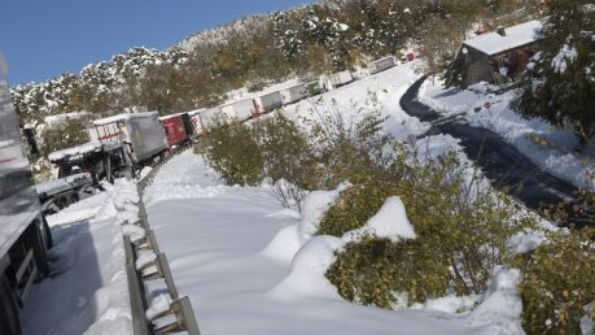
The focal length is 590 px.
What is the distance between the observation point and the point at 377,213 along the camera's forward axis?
302 inches

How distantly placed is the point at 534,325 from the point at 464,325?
0.74 m

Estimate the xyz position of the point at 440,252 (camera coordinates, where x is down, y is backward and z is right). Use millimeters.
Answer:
(1142, -7992, 1926)

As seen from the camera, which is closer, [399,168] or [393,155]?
[399,168]

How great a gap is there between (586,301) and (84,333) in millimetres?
5578

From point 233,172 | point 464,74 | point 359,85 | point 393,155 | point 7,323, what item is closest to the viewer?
point 7,323

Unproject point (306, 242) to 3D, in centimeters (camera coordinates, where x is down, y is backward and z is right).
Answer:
(103, -823, 13)

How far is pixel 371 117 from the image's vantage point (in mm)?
14108

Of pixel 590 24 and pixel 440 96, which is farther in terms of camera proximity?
pixel 440 96

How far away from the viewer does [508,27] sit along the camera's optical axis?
59854 mm

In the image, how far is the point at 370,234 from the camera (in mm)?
7433

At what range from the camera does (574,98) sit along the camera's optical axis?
84.2ft

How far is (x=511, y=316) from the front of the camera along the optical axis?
21.5 ft

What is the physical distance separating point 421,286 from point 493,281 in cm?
90

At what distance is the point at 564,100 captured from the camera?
26.4m

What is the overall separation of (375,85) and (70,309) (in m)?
68.8

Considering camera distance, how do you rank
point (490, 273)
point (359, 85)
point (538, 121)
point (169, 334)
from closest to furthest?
point (169, 334)
point (490, 273)
point (538, 121)
point (359, 85)

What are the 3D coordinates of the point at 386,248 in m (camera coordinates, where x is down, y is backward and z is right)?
(1.03, -7.55, 1.14)

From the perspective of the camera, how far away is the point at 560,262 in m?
6.25

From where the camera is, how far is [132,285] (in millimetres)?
6049

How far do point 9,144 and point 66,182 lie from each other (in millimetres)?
14191

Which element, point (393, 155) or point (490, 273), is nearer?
point (490, 273)

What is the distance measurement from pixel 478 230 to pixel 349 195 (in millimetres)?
1890
